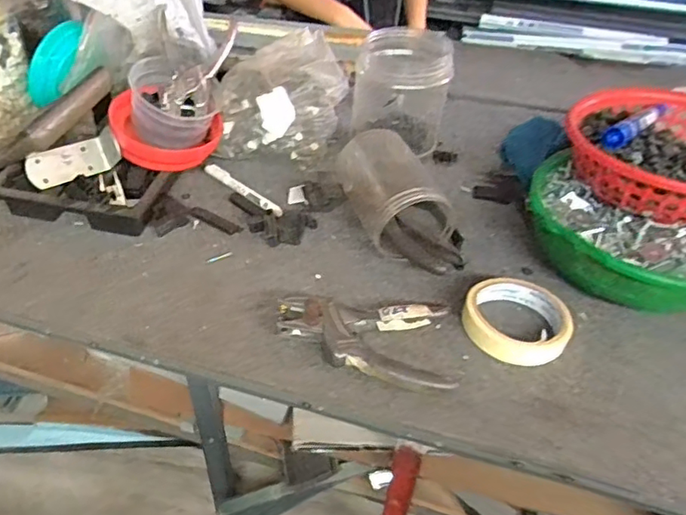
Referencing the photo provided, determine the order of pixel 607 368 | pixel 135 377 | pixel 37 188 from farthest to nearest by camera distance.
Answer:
pixel 135 377 → pixel 37 188 → pixel 607 368

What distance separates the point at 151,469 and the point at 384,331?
0.567m

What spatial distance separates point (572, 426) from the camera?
0.519 m

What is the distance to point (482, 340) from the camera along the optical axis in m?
0.571

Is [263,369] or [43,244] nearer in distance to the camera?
[263,369]

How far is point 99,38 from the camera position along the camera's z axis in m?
0.787

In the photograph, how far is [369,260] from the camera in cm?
65.1

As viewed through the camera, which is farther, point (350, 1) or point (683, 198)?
point (350, 1)

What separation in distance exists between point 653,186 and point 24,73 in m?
0.771

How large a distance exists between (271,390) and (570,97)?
776mm

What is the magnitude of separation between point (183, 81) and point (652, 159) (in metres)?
0.512

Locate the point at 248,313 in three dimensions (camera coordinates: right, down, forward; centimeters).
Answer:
(-10.1, 5.8, 57.7)

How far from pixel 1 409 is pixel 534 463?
914mm

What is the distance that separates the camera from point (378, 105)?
0.745 m

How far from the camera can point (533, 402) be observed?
1.760 ft

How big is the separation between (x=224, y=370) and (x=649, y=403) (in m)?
0.374

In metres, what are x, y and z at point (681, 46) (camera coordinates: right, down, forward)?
(0.843, -0.540, 1.681)

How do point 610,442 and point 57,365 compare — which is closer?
point 610,442

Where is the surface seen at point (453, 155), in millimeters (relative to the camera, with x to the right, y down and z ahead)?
(140, -136, 817)

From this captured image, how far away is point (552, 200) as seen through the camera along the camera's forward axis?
0.646m

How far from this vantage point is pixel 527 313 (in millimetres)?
617

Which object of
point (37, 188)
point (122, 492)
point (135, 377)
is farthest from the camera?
point (122, 492)

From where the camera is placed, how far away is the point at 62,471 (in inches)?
36.63
